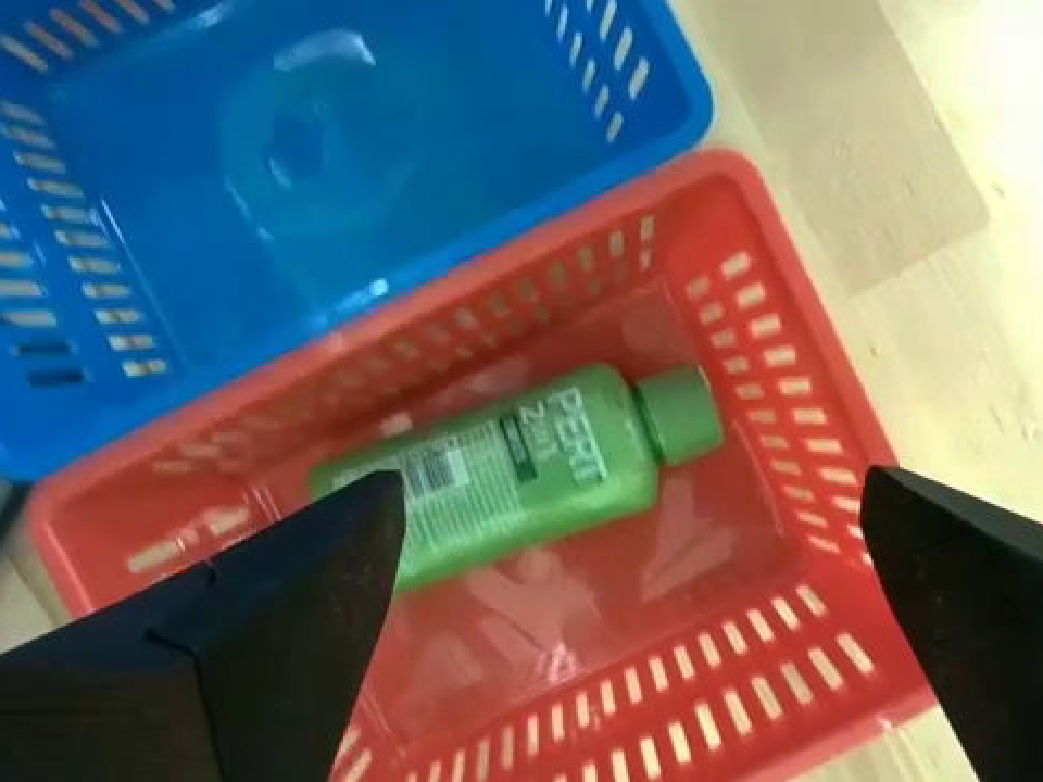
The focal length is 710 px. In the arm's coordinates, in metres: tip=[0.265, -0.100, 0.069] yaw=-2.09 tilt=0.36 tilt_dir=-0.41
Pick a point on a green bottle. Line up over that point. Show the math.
Green bottle: pixel (522, 470)
Where the gripper would land: (640, 469)
Error right in the image ≈ -0.028 m
Error up in the image ≈ 0.000 m
Image right, in the arm's axes = (cos(yaw), sin(yaw)) = (cos(-2.09), sin(-2.09)) = (-0.496, -0.868)
Image up, in the arm's axes = (-sin(yaw), cos(yaw)) = (0.868, -0.496)
Move = error right × image right + error up × image up = -0.028 × (-0.496, -0.868) + 0.000 × (0.868, -0.496) = (0.014, 0.024) m
New position = tip + move = (0.265, -0.100) + (0.014, 0.024) = (0.279, -0.076) m
Length of the move = √(0.014² + 0.024²) = 0.028 m
Lined up already (within 0.02 m)? 0.028 ≥ 0.02, so no
